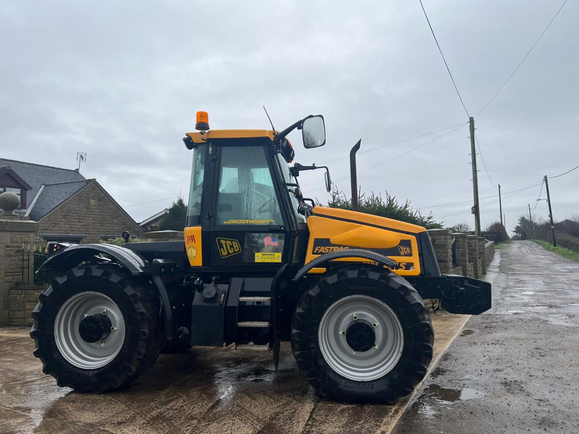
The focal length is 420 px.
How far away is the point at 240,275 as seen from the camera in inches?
168

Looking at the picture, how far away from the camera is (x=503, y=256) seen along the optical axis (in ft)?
92.1

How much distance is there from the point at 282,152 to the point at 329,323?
6.05 ft

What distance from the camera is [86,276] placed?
4.00m

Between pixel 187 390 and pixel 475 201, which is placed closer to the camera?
pixel 187 390

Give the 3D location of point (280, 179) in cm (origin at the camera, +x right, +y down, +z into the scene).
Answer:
(-9, -37, 423)

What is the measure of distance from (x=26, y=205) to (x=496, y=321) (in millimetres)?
23401

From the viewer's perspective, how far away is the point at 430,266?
14.0 feet

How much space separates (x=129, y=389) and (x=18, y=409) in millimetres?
891

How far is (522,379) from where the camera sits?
409 centimetres

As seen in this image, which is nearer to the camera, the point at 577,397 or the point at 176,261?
the point at 577,397

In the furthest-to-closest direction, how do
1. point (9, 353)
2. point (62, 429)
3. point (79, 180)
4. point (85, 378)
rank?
point (79, 180) → point (9, 353) → point (85, 378) → point (62, 429)

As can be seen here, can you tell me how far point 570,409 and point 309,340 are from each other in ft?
7.08

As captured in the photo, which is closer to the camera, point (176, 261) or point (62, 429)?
point (62, 429)

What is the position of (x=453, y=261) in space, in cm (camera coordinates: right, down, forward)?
(440, 120, 1117)

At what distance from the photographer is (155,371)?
4.68 metres

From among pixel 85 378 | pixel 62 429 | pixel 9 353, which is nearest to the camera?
pixel 62 429

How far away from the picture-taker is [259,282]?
410 cm

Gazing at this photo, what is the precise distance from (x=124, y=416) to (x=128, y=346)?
65cm

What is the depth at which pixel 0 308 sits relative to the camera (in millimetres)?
7971

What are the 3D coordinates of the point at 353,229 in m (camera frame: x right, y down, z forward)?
(0.63, 0.12, 4.11)

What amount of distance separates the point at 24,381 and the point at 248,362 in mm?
2365

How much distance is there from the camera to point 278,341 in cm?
393
